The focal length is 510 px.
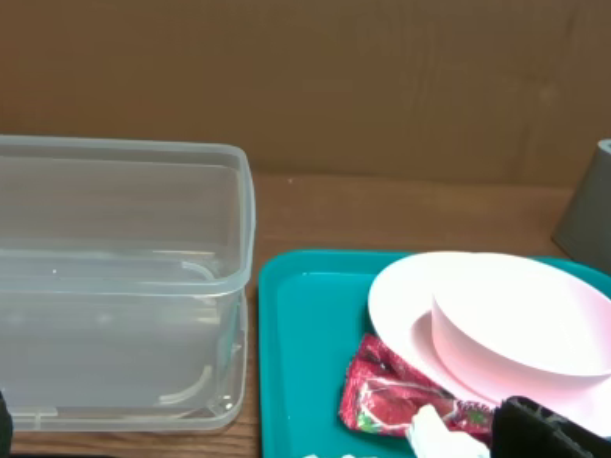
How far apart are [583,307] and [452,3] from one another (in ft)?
1.152

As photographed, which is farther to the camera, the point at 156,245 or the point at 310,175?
the point at 310,175

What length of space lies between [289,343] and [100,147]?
20.0 centimetres

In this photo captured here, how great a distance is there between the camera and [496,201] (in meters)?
0.603

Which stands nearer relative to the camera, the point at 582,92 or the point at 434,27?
the point at 434,27

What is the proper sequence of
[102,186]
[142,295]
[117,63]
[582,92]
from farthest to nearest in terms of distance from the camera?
[582,92] > [117,63] > [102,186] > [142,295]

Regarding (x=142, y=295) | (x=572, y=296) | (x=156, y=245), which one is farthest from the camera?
(x=156, y=245)

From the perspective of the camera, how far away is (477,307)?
0.326 m

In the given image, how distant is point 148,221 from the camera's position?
15.84 inches

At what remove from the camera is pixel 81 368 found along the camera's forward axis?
28.0 cm

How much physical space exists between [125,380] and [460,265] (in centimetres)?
23.4

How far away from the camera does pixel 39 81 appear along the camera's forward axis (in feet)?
1.801

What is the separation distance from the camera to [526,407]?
9.1cm

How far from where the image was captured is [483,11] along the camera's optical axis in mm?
549

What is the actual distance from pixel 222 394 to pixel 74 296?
12.0 cm

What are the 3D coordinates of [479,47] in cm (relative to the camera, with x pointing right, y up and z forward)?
(18.4, 19.5, 56.7)

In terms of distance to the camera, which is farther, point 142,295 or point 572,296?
point 572,296

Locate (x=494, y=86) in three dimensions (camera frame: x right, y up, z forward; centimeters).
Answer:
(20.8, 15.9, 58.9)

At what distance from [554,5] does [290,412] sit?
0.499 metres

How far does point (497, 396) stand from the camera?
29.2 centimetres

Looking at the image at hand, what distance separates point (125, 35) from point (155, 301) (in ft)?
1.344

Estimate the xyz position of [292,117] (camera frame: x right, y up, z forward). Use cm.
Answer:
(-1.7, 12.9, 59.0)

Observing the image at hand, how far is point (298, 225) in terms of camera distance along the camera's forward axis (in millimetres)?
509
